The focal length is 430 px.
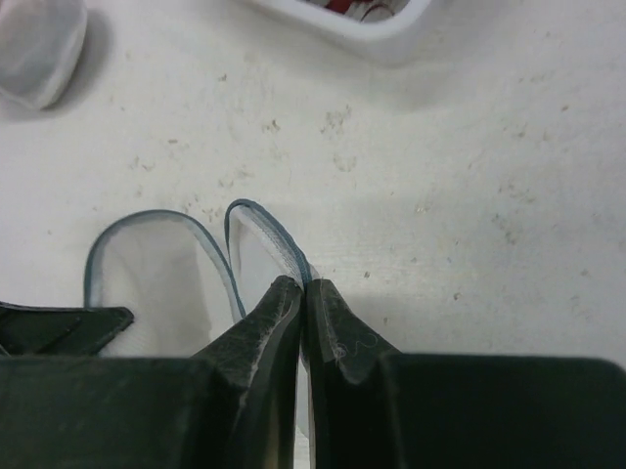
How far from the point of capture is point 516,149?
363 mm

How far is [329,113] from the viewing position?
429 mm

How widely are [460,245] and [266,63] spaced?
0.287 metres

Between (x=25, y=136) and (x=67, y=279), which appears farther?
(x=25, y=136)

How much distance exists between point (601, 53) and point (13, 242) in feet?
2.197

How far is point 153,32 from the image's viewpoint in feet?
1.761

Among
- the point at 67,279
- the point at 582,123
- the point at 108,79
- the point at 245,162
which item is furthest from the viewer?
the point at 108,79

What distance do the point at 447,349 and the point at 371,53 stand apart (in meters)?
0.295

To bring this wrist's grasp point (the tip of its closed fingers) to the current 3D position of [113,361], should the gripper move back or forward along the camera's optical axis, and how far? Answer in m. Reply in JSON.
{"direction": "back", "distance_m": 0.116}

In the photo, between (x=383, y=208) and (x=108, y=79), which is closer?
(x=383, y=208)

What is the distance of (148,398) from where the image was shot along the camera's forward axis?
32 millimetres

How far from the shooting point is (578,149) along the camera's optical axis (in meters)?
0.347

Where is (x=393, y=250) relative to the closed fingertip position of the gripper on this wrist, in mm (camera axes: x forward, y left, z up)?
(227, -75, 4)

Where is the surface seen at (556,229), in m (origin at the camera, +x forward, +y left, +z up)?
(0.339, -0.195, 0.004)

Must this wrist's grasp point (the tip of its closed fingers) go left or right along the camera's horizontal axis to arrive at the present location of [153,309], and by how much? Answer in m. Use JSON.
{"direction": "left", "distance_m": 0.129}

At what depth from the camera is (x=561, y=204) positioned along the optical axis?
0.342 m

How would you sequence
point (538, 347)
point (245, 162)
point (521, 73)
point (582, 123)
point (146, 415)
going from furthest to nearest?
point (245, 162) > point (521, 73) > point (582, 123) > point (538, 347) > point (146, 415)

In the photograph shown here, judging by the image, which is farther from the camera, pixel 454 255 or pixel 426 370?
pixel 454 255

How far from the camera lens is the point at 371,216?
0.390m

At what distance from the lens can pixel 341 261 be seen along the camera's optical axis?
389 millimetres

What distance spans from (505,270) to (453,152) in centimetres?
11.2

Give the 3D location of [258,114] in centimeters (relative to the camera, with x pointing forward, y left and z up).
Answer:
(45.6, 5.8, 12.9)

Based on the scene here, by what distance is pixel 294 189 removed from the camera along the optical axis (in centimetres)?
42.1

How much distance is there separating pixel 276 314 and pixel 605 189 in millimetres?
337

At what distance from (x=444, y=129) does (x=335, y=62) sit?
0.456 ft

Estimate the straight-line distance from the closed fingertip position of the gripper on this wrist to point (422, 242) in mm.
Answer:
242

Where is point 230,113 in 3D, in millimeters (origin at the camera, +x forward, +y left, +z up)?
(468, 91, 133)
